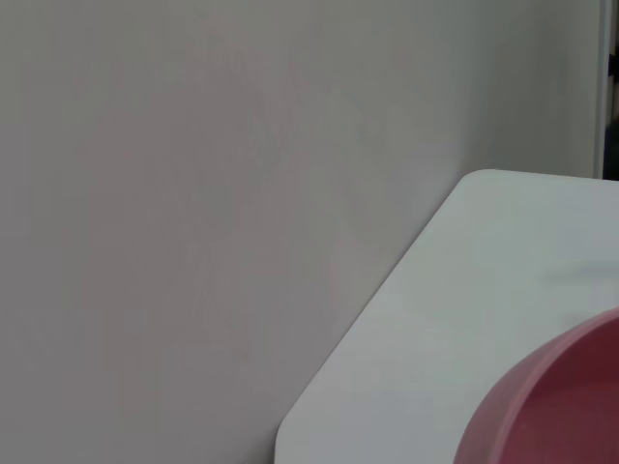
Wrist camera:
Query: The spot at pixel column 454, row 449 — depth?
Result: 38.8cm
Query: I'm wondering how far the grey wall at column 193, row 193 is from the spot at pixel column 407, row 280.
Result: 26.3cm
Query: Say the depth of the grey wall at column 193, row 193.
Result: 33.7cm
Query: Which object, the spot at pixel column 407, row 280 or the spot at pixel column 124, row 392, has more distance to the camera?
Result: the spot at pixel column 407, row 280
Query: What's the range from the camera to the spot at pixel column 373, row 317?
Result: 50.9cm
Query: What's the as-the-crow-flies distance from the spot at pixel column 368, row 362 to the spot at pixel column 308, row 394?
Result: 5.4cm
